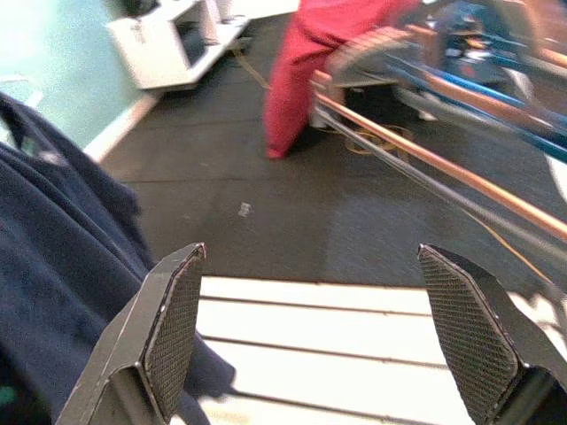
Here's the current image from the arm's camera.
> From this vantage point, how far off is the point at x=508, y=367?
6.8 cm
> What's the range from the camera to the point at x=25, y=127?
33.7 cm
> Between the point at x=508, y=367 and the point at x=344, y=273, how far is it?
94.7 cm
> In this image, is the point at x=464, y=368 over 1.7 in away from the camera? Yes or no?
Yes
